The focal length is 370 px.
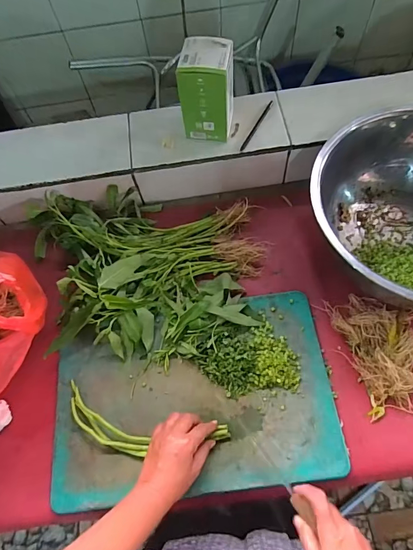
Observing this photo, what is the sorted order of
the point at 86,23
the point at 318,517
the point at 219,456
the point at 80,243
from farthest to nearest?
1. the point at 86,23
2. the point at 80,243
3. the point at 219,456
4. the point at 318,517

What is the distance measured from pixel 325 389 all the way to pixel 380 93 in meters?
0.56

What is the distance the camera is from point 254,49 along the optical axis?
56.78 inches

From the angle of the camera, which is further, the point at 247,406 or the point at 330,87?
the point at 330,87

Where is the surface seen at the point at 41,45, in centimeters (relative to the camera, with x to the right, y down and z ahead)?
(-65.2, -90.8, 146.0)

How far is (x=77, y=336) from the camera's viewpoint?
0.64 metres

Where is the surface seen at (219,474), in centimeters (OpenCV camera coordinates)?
(1.9, 29.7, 54.9)

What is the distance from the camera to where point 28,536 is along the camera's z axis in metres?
1.13

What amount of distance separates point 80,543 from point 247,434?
27.4 centimetres

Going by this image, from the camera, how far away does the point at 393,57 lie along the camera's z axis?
1634 mm

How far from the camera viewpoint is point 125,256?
68.8 cm

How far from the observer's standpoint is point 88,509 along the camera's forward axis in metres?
0.54

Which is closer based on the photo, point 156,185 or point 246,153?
point 246,153

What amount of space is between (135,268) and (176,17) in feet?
4.00

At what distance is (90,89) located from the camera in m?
1.63

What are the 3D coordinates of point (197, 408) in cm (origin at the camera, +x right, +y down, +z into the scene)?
(-1.5, 21.4, 59.1)

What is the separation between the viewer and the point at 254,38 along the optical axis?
141.7cm

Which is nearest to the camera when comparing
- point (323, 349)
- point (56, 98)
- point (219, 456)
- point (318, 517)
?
point (318, 517)

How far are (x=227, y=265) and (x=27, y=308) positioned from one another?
0.34 meters

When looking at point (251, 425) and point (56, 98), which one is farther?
point (56, 98)

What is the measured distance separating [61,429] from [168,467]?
0.21m

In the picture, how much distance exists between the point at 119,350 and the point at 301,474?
1.119ft

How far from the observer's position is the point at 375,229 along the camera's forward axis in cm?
71.5
